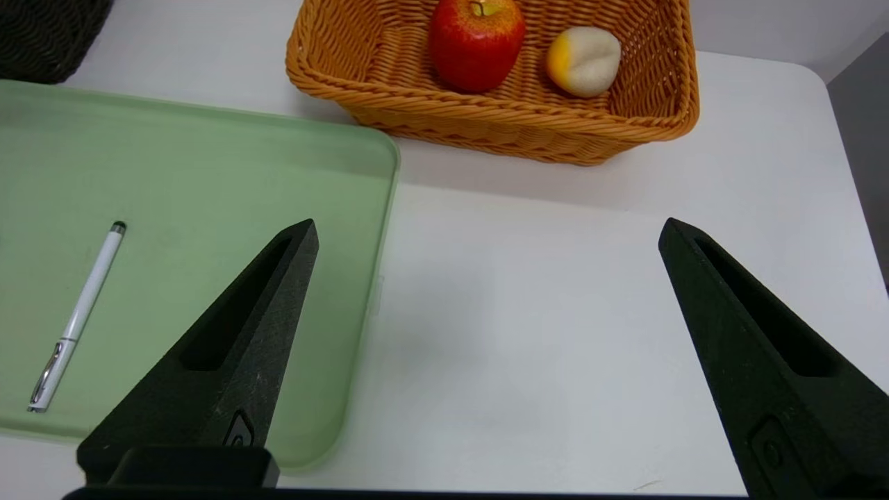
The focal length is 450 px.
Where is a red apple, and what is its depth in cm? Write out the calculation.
Location: (476, 26)
Edges: (429, 46), (520, 46)
Size in pixels = 520 − 429 = 91 px
Actual size ≈ 7.4 cm
Depth = focal length × actual size / size in pixels = 450 × 7.4 / 91 = 36.6 cm
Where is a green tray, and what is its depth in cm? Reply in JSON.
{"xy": [208, 174], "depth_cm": 37.3}
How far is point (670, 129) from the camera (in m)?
0.306
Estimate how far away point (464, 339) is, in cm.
32.7
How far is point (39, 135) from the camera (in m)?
0.380
